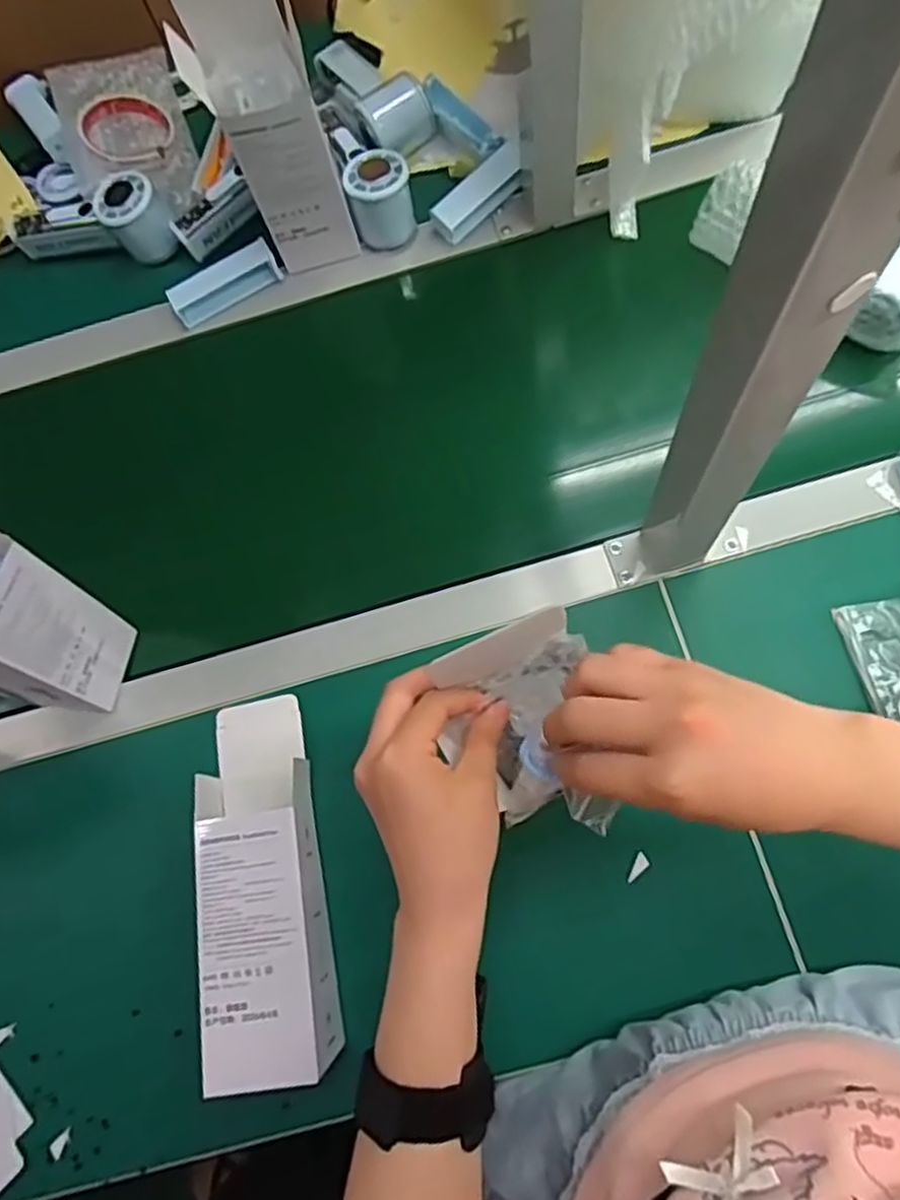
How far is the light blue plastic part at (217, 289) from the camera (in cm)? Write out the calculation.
Opposite edges: (173, 312), (274, 256)
Real size ≈ 10.4 cm
Size in pixels = √((274 − 173)² + (312 − 256)²) = 115 px
Focal length ≈ 740 px
Distance from the camera = focal length × real size ÷ size in pixels = 740 × 10.4 ÷ 115 = 66.9 cm
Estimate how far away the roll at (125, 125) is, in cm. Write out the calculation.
Opposite edges: (77, 129), (174, 129)
Real size ≈ 9.3 cm
Size in pixels = 174 − 77 = 97 px
Distance from the camera = focal length × real size ÷ size in pixels = 740 × 9.3 ÷ 97 = 70.9 cm
